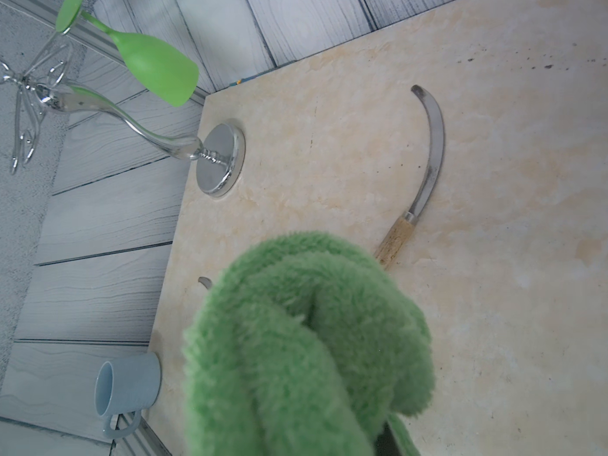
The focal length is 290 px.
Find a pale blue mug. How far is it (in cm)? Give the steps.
Position in the image: (127, 385)
Opposite edges: (123, 357), (135, 430)
Size in pixels = √((135 − 123)² + (430 − 357)²) = 74 px
Physical size ≈ 14.5 cm
Depth = focal length × physical size ÷ size in pixels = 290 × 14.5 ÷ 74 = 56.8 cm
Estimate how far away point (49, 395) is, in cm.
56.3
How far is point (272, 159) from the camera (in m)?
0.516
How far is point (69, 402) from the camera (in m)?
0.587
